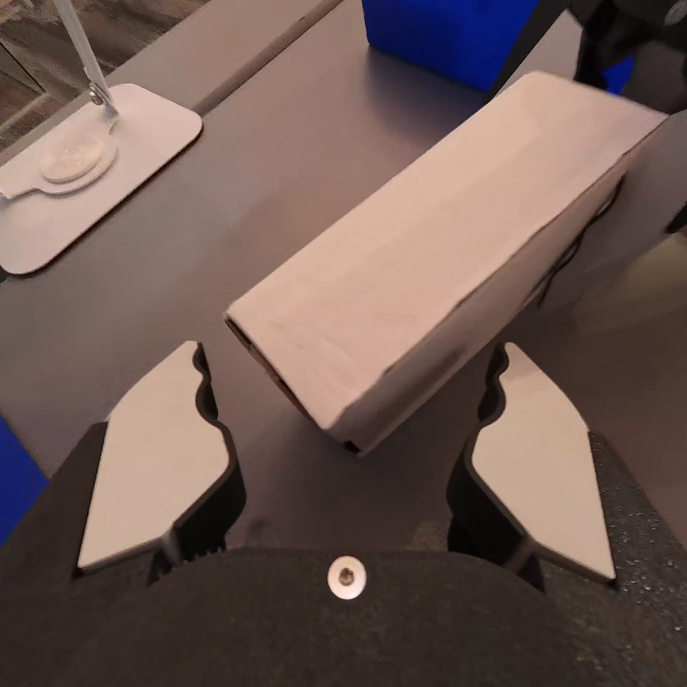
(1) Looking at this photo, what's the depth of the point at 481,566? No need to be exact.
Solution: 0.05 m, roughly.
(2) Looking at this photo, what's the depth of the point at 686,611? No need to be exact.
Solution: 0.05 m, roughly.
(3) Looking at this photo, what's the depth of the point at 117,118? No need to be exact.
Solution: 0.35 m, roughly.
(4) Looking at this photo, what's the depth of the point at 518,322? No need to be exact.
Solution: 0.20 m, roughly.
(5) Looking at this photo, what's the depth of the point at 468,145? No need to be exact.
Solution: 0.11 m, roughly.
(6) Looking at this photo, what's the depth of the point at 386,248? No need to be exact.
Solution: 0.10 m, roughly.
